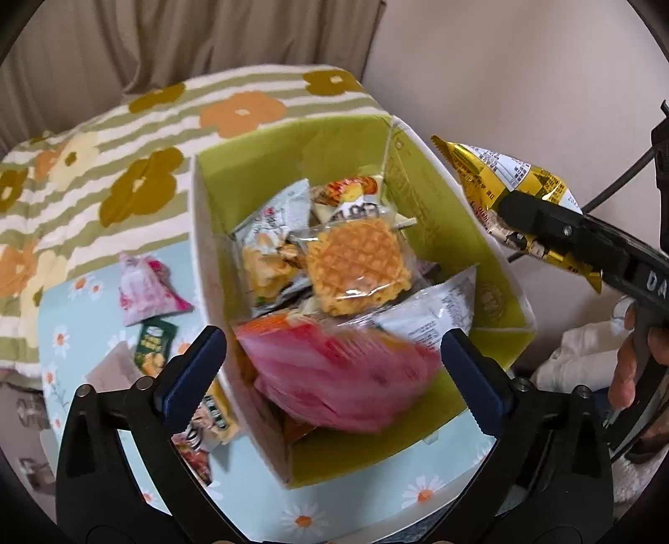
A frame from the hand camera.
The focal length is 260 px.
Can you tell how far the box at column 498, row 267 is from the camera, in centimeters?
about 21.5 centimeters

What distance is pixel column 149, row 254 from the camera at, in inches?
about 12.1 inches

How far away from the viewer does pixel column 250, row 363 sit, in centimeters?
about 19.5 centimeters

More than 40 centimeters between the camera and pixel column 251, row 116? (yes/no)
yes

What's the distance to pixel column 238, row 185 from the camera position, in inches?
about 10.7 inches

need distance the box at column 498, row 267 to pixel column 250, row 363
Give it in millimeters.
about 243 millimeters

